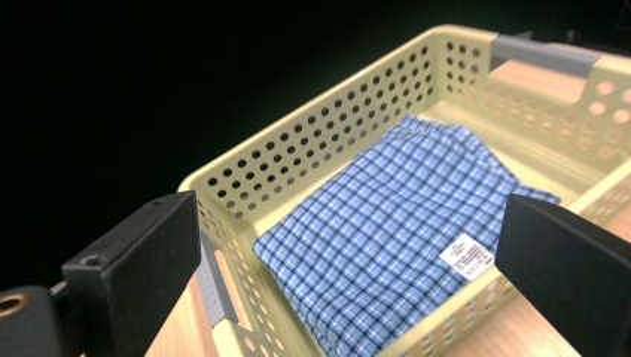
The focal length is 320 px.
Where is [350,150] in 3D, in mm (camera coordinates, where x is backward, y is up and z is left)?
(-339, 29, -37)

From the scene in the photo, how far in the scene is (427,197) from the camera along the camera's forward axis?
0.824ft

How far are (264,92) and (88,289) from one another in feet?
1.613

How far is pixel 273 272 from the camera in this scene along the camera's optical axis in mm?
251

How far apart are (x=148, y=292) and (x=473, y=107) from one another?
337 mm

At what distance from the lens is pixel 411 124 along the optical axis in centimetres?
29.7

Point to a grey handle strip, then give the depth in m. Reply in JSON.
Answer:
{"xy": [543, 51], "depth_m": 0.243}

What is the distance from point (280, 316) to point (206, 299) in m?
0.083

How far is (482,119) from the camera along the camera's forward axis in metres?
0.321

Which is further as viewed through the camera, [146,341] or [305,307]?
[305,307]

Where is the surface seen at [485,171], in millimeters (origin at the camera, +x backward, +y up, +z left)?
(-245, 5, -130)

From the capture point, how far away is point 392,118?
1.125 ft

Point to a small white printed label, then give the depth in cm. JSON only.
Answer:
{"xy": [468, 255], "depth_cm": 21.5}

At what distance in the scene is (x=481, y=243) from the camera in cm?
21.9

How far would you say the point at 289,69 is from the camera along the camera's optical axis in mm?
520

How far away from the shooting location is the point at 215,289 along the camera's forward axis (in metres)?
0.187

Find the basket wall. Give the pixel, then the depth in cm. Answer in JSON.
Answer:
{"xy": [298, 159], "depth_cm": 32.4}

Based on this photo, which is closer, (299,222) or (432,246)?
(432,246)

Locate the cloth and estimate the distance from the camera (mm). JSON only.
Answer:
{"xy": [405, 223], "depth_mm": 236}

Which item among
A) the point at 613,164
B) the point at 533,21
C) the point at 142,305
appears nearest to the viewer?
the point at 142,305

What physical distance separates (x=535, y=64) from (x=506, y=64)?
14.6cm
